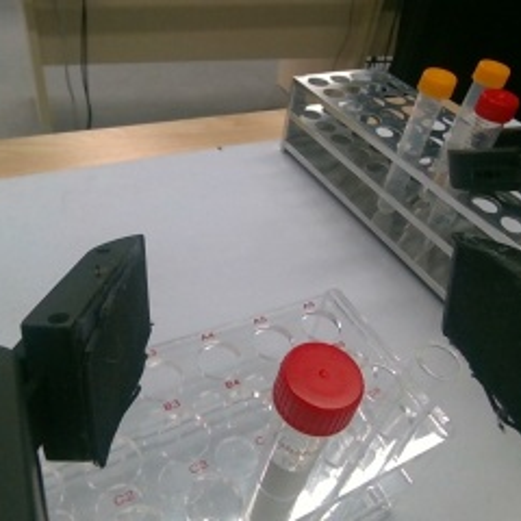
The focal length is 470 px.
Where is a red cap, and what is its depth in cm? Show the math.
Position in the image: (318, 391)
Edges: (298, 428), (337, 348)
Apparent span = sqrt((337 - 298)^2 + (428 - 348)^2) = 89 px
Physical span: about 2.2 cm
Distance = focal length * physical span / apparent span = 470 * 2.2 / 89 = 11.6 cm
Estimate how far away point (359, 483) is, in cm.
15.4
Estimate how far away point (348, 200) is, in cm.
38.2
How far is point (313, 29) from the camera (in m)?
1.619
